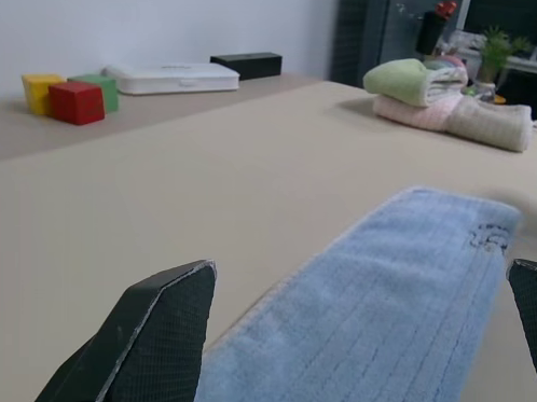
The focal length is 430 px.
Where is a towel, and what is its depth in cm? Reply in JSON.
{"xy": [328, 392], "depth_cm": 19.0}
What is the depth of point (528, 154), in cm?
62.9
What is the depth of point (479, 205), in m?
0.40
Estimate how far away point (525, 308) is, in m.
0.09
